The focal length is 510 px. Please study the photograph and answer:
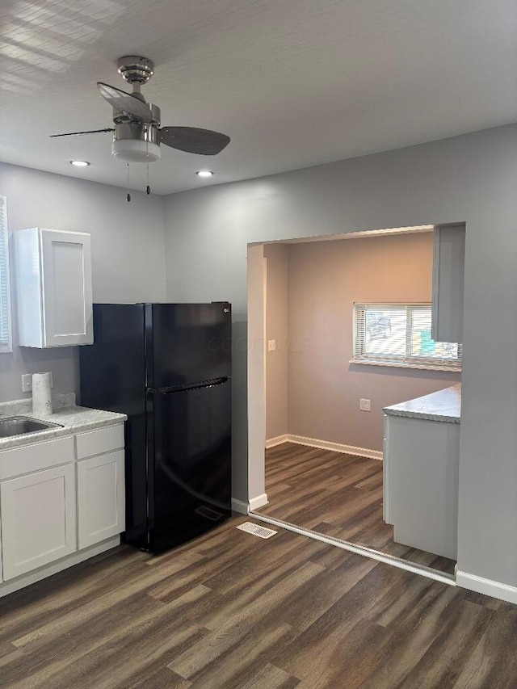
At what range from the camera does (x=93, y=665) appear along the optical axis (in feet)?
7.41

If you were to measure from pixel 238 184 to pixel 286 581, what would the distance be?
8.85 ft

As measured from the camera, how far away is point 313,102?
2.28 meters

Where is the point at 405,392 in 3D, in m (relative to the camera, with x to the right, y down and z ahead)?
(1.41, 0.46, 4.93)

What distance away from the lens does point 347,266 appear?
5199mm

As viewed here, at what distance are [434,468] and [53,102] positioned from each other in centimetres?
282

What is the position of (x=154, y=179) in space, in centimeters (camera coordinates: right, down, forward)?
(-74, -118, 369)

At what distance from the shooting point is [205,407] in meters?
3.51

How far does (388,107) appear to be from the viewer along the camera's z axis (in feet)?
7.72

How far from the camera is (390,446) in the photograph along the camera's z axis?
3326mm

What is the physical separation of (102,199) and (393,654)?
342cm

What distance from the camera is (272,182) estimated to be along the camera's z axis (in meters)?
3.60

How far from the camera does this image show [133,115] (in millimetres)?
1745

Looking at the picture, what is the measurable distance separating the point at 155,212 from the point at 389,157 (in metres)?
2.02

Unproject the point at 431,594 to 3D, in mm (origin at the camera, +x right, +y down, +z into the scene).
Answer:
(946, 1363, 2805)

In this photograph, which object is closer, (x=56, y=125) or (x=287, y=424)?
(x=56, y=125)

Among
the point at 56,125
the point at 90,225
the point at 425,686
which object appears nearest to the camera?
the point at 425,686

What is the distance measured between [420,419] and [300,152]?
178 cm

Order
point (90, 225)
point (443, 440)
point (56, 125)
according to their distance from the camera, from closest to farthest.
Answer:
1. point (56, 125)
2. point (443, 440)
3. point (90, 225)

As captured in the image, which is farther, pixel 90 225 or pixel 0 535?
pixel 90 225

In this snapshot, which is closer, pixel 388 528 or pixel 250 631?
pixel 250 631

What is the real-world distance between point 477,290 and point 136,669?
8.02ft

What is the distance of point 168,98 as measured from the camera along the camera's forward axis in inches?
87.9
